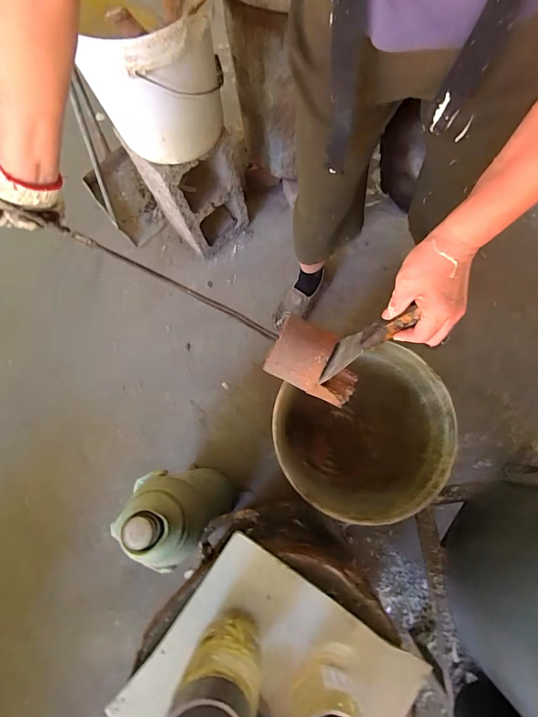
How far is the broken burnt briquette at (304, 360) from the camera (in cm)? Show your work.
Endpoints: (274, 343), (356, 383)
Physical size ≈ 13.5 cm
Size in pixels = sqrt((356 - 274)^2 + (383 - 343)^2) = 91 px
Focal length ≈ 370 px
Distance = focal length * physical size / size in pixels = 370 * 13.5 / 91 = 54.9 cm
